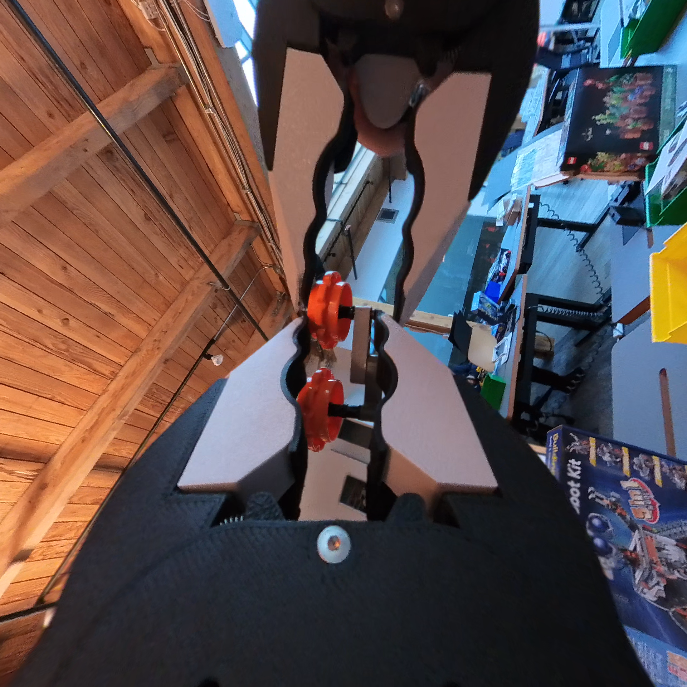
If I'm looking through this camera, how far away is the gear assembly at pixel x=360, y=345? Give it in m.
0.14 m
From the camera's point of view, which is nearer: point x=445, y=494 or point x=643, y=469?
point x=445, y=494
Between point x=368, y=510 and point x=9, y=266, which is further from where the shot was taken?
point x=368, y=510
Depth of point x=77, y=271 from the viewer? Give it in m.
1.89 m
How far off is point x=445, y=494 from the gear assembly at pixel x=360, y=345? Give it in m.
0.09 m
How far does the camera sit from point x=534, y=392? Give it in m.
3.08 m
